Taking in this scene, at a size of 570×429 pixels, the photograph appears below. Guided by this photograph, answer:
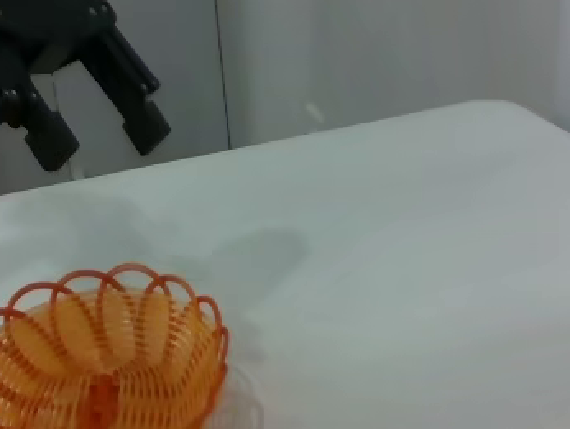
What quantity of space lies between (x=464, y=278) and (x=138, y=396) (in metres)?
0.229

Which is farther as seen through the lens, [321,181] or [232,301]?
[321,181]

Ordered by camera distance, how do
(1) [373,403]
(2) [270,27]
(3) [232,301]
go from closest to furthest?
(1) [373,403]
(3) [232,301]
(2) [270,27]

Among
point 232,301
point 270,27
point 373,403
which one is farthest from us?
point 270,27

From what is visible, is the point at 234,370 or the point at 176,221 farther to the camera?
the point at 176,221

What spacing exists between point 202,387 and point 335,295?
0.504 ft

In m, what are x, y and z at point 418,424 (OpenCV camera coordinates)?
(0.068, 0.107, 0.505)

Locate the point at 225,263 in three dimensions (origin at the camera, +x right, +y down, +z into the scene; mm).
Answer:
(-39, 33, 658)

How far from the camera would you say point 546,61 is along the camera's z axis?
0.894 metres

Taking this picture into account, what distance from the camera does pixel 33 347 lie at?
1.743 feet

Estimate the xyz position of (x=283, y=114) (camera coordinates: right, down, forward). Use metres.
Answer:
(-0.003, -0.171, 1.720)

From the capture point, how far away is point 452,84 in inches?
42.49

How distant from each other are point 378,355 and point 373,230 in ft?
0.492

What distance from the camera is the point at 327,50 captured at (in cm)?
143.7

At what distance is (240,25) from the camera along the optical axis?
1.888 m

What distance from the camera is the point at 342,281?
2.079 feet

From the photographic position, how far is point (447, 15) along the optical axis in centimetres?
106.4

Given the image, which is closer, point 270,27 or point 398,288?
point 398,288

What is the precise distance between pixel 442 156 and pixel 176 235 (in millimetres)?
232

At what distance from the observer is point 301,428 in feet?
1.654

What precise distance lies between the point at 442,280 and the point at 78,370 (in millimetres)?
237

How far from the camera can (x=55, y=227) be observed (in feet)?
2.339
